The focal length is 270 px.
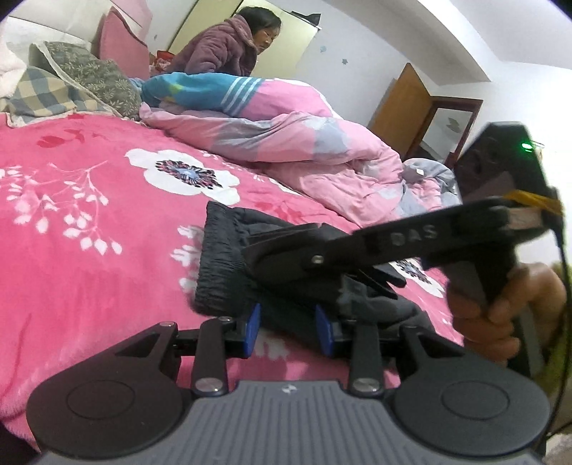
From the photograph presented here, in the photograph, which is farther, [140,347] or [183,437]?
[140,347]

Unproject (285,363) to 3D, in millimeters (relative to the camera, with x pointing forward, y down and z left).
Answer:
(182, 90, 2)

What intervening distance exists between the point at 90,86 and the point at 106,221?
2.105 ft

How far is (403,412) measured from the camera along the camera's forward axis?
0.045 m

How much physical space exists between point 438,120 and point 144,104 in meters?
3.391

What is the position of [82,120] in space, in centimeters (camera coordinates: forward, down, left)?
(42.4, -28.1, 47.3)

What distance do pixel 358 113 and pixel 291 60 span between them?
41.56 inches

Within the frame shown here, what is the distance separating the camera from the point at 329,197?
824 mm

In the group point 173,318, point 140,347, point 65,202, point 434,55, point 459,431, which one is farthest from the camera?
point 434,55

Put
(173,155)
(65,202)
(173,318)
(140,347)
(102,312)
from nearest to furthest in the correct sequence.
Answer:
1. (140,347)
2. (102,312)
3. (173,318)
4. (65,202)
5. (173,155)

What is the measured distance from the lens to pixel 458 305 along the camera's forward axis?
152 mm

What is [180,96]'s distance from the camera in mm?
716

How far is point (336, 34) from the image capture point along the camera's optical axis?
219.9cm

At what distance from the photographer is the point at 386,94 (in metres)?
2.524

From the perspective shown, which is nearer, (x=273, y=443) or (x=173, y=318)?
(x=273, y=443)

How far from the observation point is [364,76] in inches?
97.69

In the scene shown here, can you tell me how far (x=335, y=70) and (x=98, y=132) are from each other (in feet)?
9.018

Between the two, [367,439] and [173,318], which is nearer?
[367,439]

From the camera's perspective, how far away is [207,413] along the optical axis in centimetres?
4.8

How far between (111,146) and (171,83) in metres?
0.465

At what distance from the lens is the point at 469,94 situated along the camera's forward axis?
209.5cm

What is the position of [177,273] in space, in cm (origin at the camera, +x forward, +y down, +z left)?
(21.4, 2.8, 9.5)

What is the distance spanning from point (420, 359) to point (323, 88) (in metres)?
2.979
